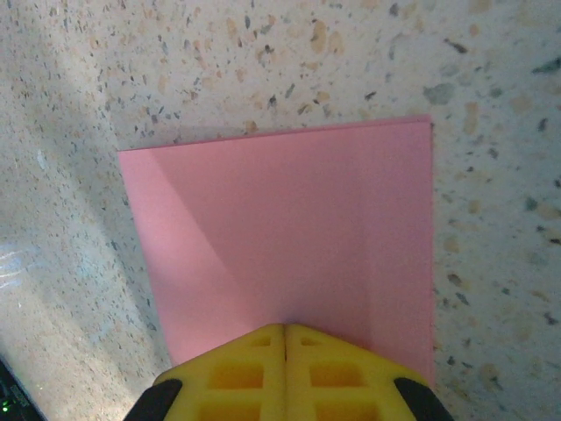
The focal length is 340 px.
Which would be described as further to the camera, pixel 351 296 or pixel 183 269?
pixel 183 269

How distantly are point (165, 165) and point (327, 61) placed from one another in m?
0.063

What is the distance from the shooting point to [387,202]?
67mm

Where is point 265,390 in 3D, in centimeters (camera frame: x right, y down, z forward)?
(-0.3, 3.1, 6.0)

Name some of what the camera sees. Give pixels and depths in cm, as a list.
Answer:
- flat pink sheet (289, 219): 8.4 cm

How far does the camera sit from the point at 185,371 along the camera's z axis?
0.218ft

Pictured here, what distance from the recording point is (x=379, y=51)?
0.061 m

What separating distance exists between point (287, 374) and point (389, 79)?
0.058 metres

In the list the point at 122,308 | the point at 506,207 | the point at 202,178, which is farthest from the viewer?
the point at 122,308

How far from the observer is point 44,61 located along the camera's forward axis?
0.476 feet

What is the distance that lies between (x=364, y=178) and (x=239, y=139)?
0.113 ft

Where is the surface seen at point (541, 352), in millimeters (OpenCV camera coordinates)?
(44, 23, 57)

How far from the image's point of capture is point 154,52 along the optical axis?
0.099 m

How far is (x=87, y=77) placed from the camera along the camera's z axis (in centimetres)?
12.6

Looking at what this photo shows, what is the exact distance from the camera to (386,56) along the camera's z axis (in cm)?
6.0

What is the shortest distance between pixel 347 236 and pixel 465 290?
25 mm

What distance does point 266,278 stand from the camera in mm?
94

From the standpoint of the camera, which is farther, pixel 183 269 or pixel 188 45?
pixel 183 269
